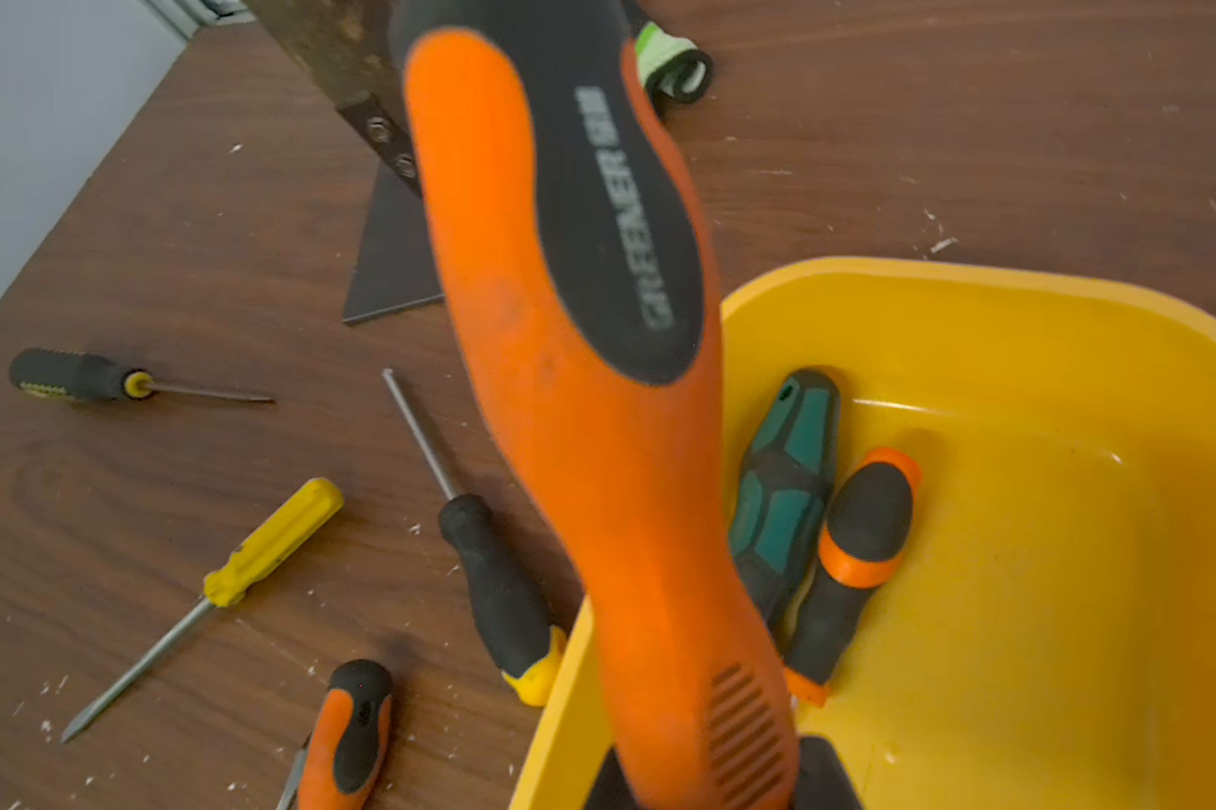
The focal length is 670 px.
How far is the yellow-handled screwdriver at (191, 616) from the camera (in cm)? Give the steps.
Physical size ~ 17.6 cm
Edges: (60, 737), (334, 485)
Size in pixels = sqrt((334 - 60)**2 + (737 - 485)**2) = 372 px
Distance from the camera = focal length * physical size / size in pixels = 670 * 17.6 / 372 = 31.7 cm
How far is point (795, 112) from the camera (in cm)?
34.7
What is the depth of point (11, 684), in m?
0.346
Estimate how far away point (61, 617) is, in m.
0.357
